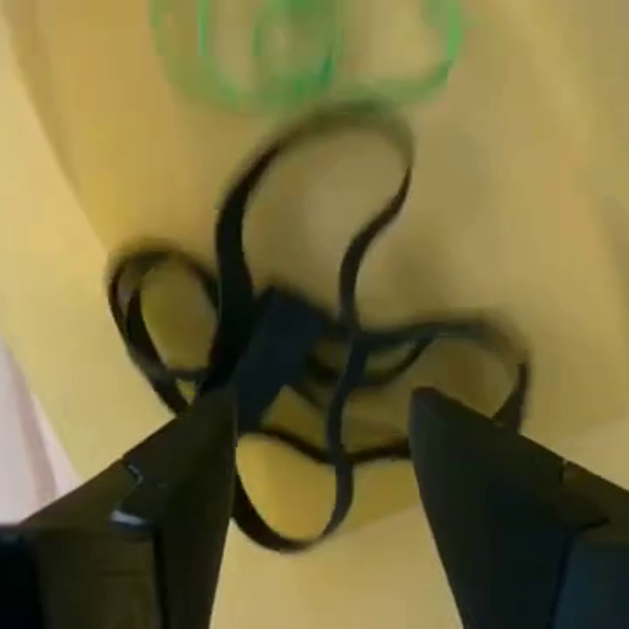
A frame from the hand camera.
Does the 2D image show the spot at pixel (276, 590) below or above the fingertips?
Below

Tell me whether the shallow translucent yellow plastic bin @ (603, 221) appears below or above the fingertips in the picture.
Above

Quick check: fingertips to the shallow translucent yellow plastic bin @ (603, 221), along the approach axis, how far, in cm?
9.7 cm

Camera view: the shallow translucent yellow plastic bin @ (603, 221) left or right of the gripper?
Right

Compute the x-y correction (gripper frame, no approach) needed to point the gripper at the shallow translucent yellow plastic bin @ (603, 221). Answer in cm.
9.9 cm right, 2.1 cm up

